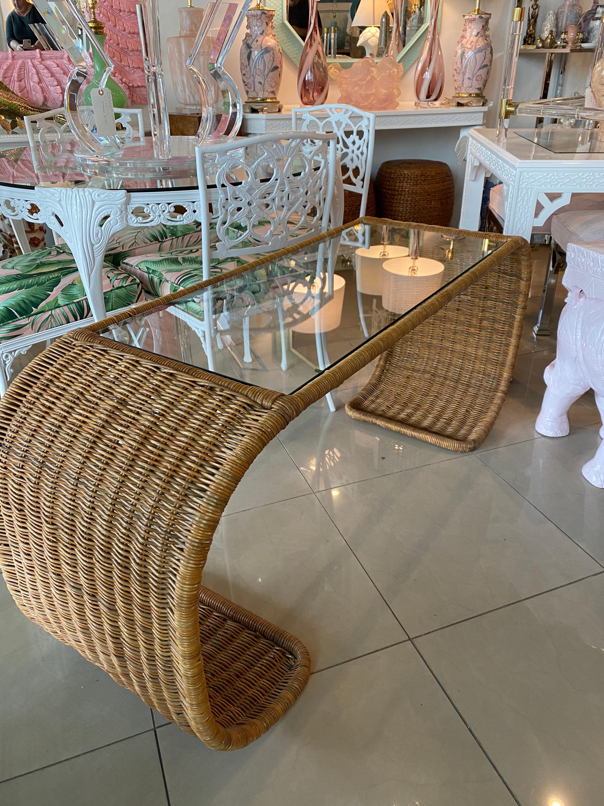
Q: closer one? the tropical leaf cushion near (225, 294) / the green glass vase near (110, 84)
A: The tropical leaf cushion is in front.
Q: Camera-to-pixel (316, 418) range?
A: That's 208cm.
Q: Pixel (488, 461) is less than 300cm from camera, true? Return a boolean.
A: True
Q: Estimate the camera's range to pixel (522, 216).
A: Roughly 196cm from the viewpoint.
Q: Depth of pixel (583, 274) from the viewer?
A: Close to 177cm.
